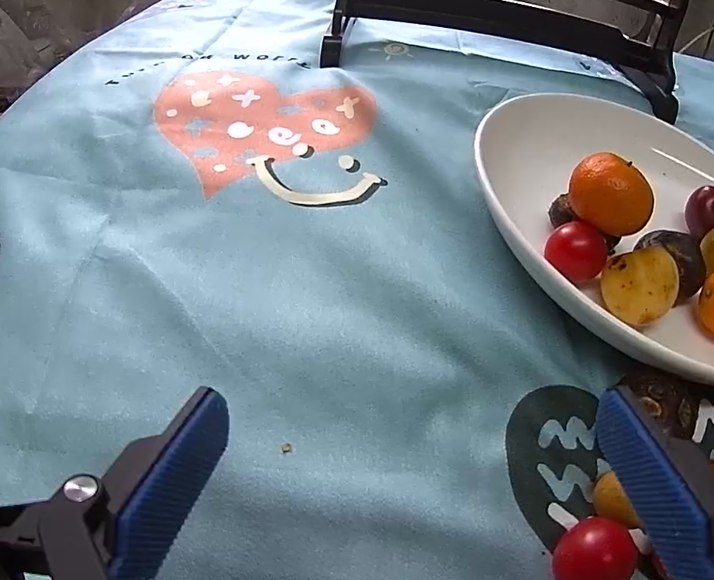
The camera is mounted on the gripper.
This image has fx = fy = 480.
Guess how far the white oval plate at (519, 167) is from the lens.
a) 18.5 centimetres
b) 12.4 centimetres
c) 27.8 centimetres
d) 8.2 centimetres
c
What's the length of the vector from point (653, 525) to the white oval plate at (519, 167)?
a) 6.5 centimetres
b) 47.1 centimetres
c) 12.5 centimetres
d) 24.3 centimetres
d
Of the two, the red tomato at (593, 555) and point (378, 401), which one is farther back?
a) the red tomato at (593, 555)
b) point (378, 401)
b
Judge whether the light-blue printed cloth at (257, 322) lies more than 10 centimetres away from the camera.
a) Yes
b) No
a
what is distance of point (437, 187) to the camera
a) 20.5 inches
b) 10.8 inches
b
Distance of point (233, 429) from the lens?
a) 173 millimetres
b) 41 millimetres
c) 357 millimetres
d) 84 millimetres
a
